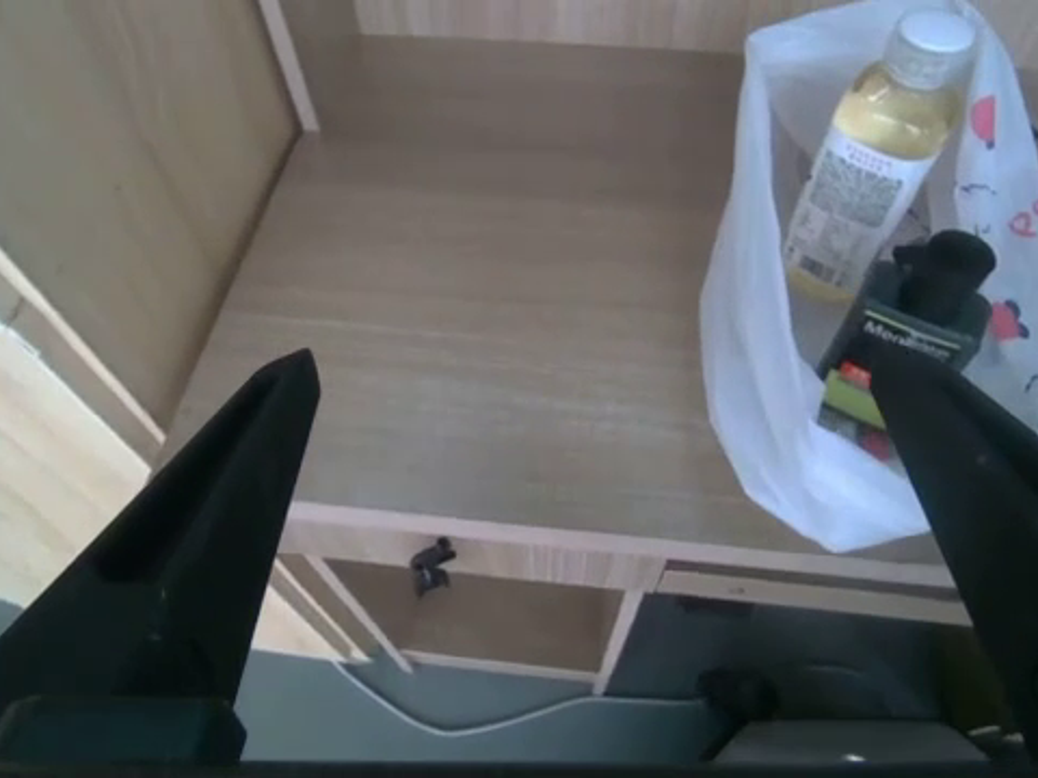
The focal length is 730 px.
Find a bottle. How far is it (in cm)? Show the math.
Position in the image: (898, 111)
Endpoints: (831, 126), (922, 177)
Size in the image = sqrt((922 - 831)^2 + (177 - 126)^2) = 104 px
Physical size ≈ 5.7 cm
Depth = focal length * physical size / size in the image = 730 * 5.7 / 104 = 40.0 cm
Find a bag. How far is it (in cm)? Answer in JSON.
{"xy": [812, 476], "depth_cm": 33.7}
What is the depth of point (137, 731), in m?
0.066
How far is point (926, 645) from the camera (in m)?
1.050
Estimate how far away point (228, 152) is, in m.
0.497
